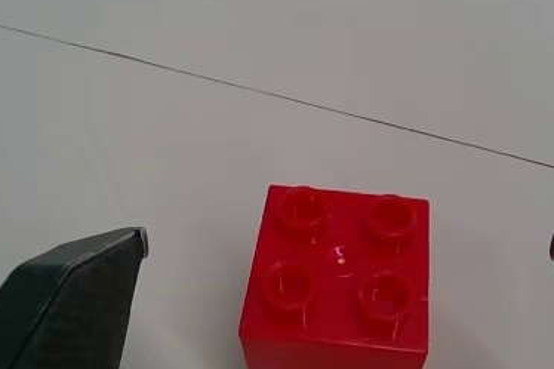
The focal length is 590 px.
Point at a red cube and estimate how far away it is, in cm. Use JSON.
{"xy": [336, 298], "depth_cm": 10.1}
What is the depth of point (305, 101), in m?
0.183
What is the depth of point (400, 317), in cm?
9.6
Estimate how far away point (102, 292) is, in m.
0.080
